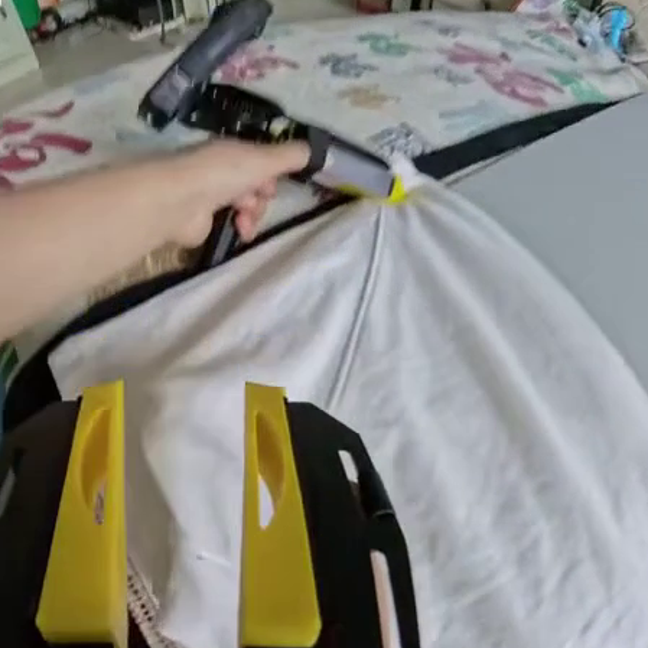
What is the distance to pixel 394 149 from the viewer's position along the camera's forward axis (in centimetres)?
59.2

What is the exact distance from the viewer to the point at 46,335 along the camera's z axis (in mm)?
366

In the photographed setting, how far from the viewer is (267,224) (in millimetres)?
483

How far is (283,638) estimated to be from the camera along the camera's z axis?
54 mm

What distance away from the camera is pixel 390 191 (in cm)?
47.6

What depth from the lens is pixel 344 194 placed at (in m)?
0.530
